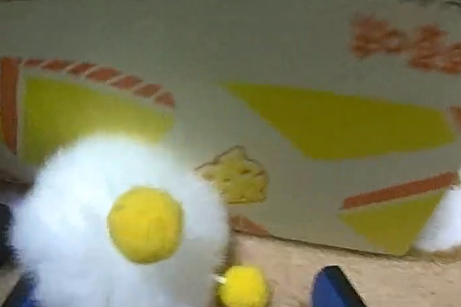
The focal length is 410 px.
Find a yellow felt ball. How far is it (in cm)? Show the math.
Pixel: (143, 221)
Endpoints: (144, 187), (144, 263)
Span in the image = 263 - 187 = 76 px
Actual span: about 1.5 cm
Depth = focal length * actual span / span in the image = 410 * 1.5 / 76 = 8.1 cm
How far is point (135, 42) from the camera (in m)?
0.078
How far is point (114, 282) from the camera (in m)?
0.090
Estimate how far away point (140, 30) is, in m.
0.076
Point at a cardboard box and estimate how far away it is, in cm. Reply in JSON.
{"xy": [323, 51], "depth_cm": 6.7}
